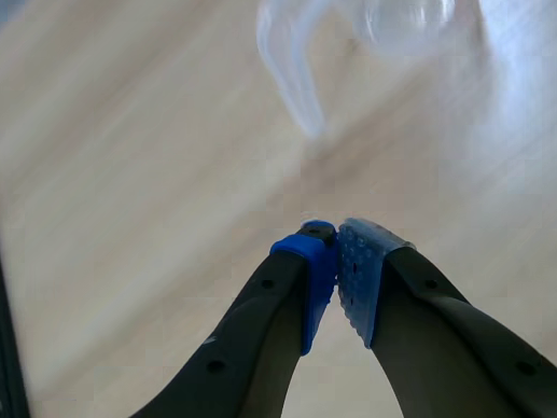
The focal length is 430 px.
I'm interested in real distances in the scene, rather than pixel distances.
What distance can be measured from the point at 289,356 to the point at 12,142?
0.398 metres

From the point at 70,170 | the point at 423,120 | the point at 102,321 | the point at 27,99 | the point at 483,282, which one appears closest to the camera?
the point at 483,282

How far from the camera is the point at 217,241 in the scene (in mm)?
265

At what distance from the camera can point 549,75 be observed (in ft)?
0.659

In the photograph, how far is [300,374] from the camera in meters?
0.219

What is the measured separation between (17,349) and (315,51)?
0.302 m

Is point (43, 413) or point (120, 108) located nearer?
point (43, 413)

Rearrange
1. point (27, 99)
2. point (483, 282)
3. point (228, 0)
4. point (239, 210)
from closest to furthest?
point (483, 282) < point (239, 210) < point (228, 0) < point (27, 99)

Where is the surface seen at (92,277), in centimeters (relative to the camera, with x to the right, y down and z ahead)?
(-13.2, 4.9, 30.6)

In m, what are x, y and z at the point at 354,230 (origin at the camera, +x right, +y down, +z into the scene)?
(0.020, 0.006, 0.110)

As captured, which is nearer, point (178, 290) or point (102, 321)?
point (178, 290)

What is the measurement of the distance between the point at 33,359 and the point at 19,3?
36.3cm

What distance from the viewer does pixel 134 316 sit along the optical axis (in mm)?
280

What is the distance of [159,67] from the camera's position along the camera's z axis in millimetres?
333

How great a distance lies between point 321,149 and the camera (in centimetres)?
24.9

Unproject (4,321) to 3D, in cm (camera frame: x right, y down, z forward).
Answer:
(-20.6, 8.5, 32.8)

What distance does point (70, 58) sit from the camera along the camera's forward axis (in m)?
0.390

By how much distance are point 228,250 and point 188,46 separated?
165mm

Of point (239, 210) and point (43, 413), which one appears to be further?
point (43, 413)

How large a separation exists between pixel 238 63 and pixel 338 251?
216 mm

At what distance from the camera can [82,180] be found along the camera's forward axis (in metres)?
0.339

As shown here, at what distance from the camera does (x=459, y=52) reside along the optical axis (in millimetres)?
226

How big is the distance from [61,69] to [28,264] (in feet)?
0.577
